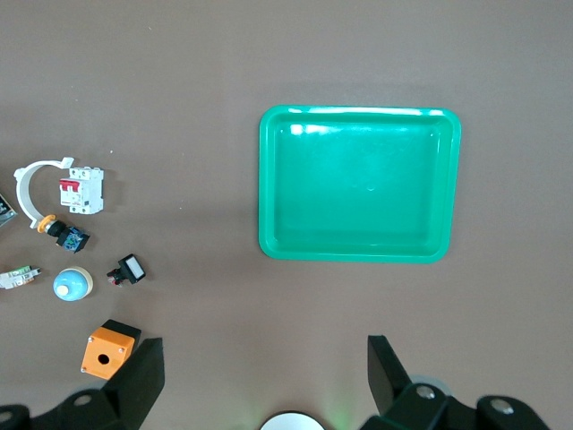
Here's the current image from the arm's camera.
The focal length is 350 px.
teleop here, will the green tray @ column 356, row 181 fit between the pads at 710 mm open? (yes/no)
Yes.
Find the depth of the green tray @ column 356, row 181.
61.2 cm.
